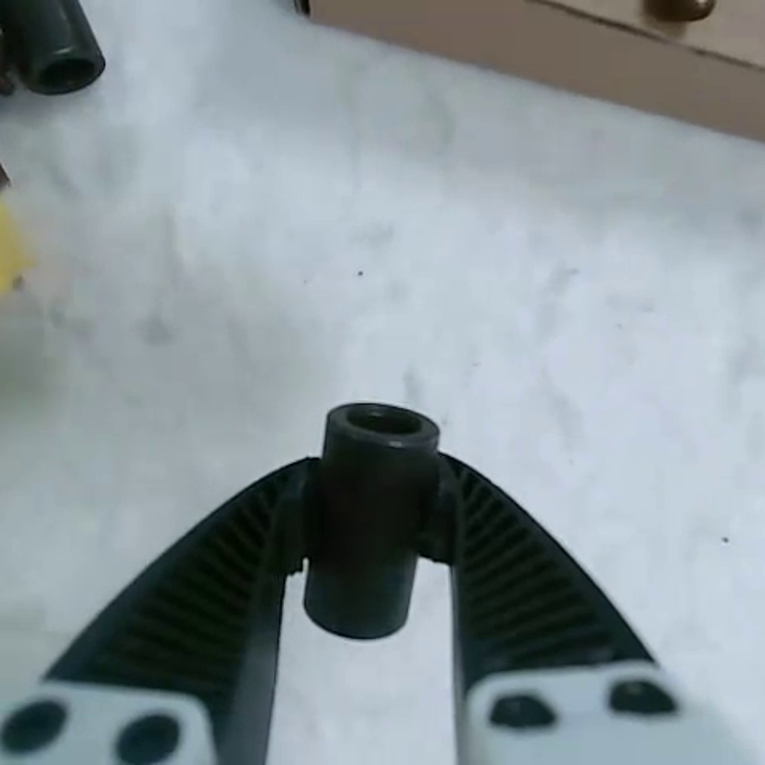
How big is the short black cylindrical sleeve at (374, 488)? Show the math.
Physical size ≈ 4.0 cm
Opposite edges: (345, 634), (391, 406)
Size in the image = √((391 − 345)² + (634 − 406)²) = 233 px
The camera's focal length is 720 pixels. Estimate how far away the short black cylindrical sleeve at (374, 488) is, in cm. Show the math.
Depth = focal length × physical size / size in the image = 720 × 4.0 / 233 = 12.4 cm
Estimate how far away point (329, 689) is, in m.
0.17
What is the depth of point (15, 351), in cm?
17.0
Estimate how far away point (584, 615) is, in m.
0.09
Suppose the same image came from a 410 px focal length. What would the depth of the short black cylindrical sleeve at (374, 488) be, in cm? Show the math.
Depth = focal length × physical size / size in the image = 410 × 4.0 / 233 = 7.0 cm
